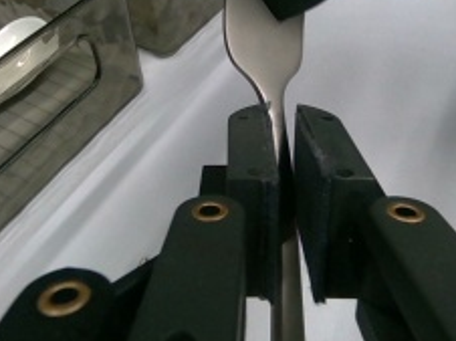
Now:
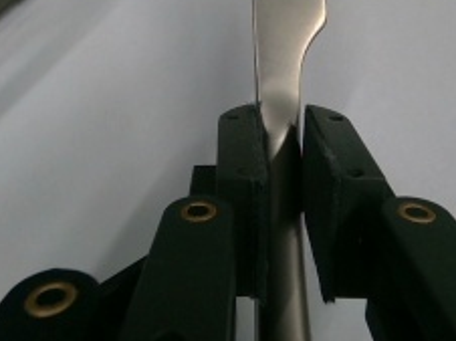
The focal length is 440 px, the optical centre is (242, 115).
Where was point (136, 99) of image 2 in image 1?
out of view
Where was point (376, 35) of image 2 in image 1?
out of view
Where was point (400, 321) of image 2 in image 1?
on the gripper
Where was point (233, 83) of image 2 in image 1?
out of view
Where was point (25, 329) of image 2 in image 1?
on the gripper
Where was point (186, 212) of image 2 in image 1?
on the gripper
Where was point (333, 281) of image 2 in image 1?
on the gripper
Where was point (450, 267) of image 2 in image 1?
on the gripper
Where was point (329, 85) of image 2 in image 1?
out of view
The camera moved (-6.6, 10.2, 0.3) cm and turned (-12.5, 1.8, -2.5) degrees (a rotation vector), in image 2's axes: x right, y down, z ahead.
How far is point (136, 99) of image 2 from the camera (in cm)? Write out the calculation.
In image 1: out of view, so can't triangulate
Depth by eye ≈ 15.0 cm
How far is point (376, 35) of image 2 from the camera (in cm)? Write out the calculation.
In image 1: out of view, so can't triangulate
Depth by eye ≈ 17.1 cm
